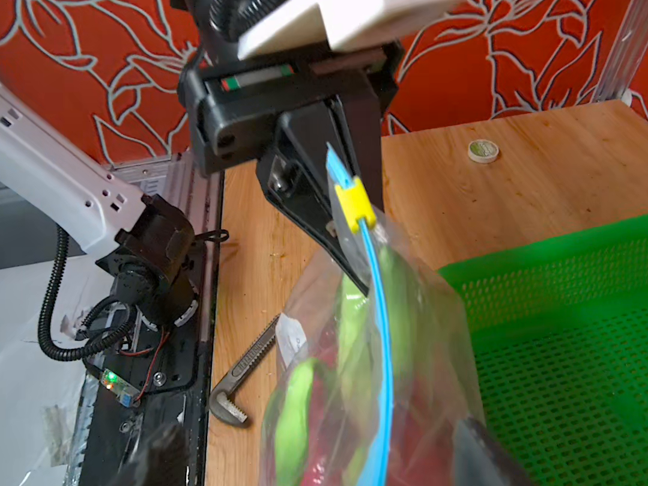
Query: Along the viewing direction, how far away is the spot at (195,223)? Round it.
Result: 0.61m.
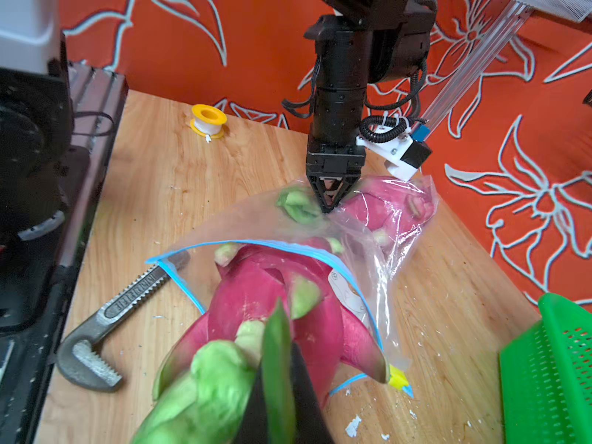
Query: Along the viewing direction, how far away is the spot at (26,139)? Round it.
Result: 0.15m.
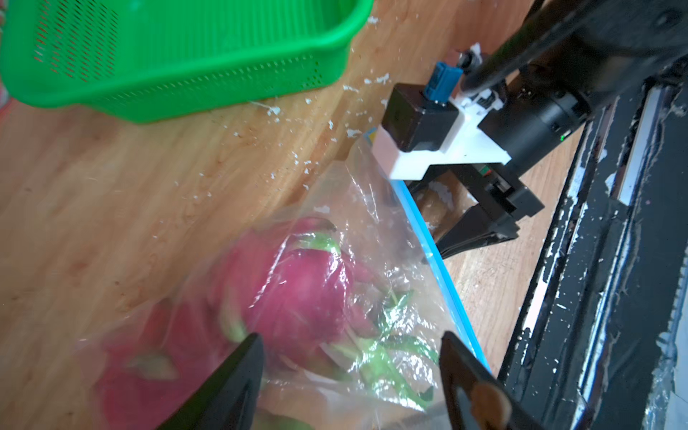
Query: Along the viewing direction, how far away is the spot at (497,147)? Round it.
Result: 0.17m.
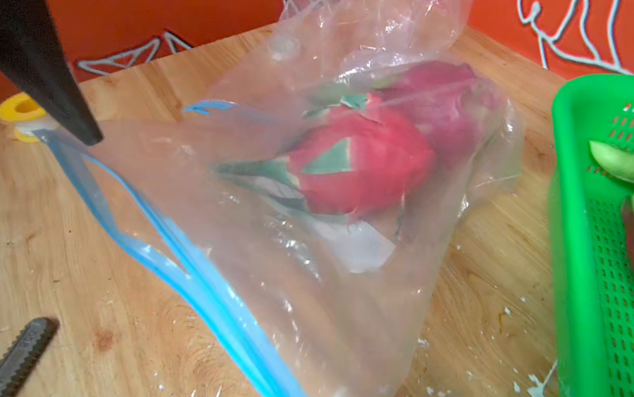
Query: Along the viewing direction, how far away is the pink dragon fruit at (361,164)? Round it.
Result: 0.27m.
